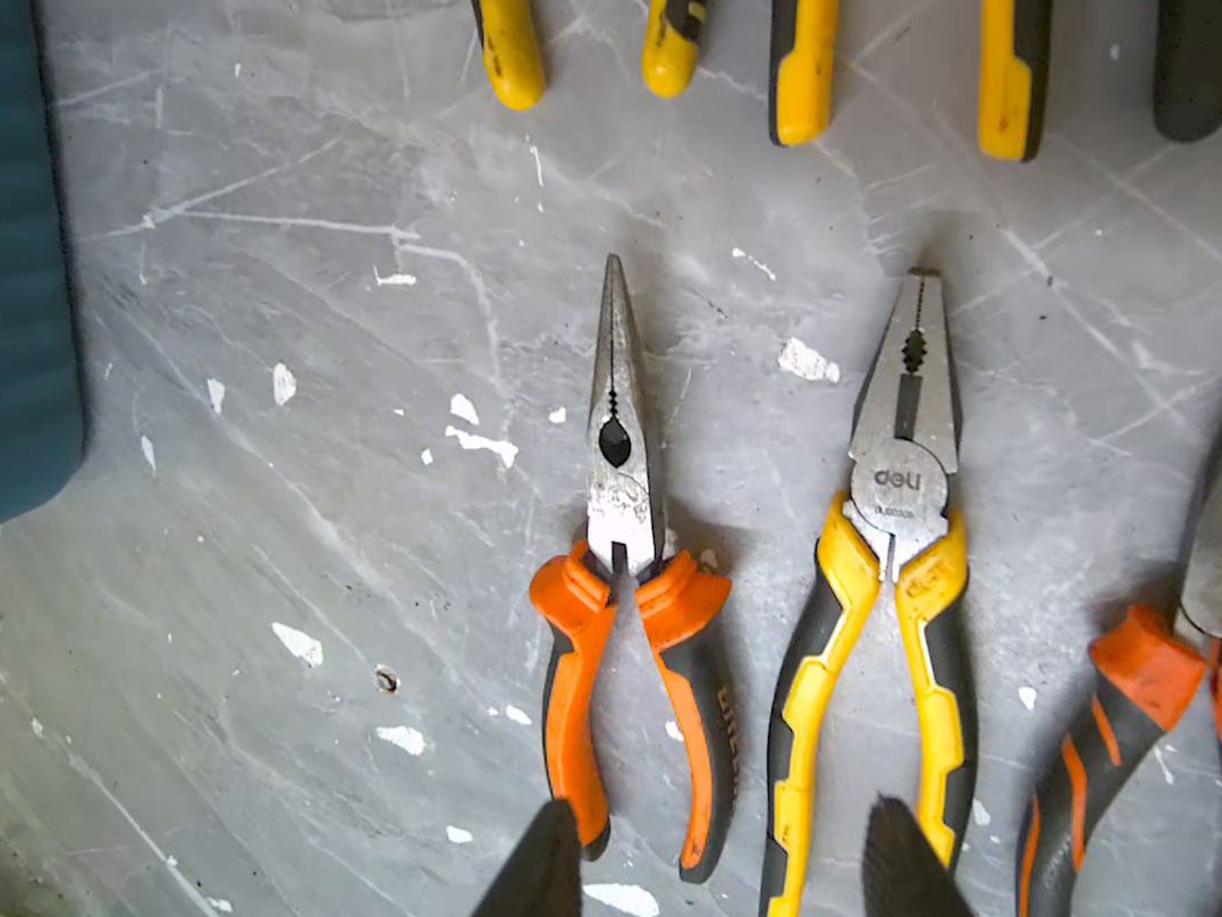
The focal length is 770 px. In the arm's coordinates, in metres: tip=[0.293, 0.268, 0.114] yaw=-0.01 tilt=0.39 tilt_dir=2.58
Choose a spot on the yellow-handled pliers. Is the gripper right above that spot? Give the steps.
Yellow-handled pliers: pixel (505, 41)
Where the gripper would land: (839, 541)
Gap right in the picture ~ -0.081 m
Gap up in the picture ~ 0.103 m
Picture right, in the arm's axes = (cos(yaw), sin(yaw)) = (cos(-0.01), sin(-0.01)) = (1.000, -0.010)
Picture up, in the arm's axes = (-sin(yaw), cos(yaw)) = (0.010, 1.000)
Move = gap right * picture right + gap up * picture up = -0.081 * (1.000, -0.010) + 0.103 * (0.010, 1.000) = (-0.080, 0.104) m
Target = tip + move = (0.293, 0.268) + (-0.080, 0.104) = (0.213, 0.372) m
Distance to move = sqrt((-0.080)**2 + 0.104**2) = 0.131 m
Lined up (within 0.02 m)? 0.131 >= 0.02, so no
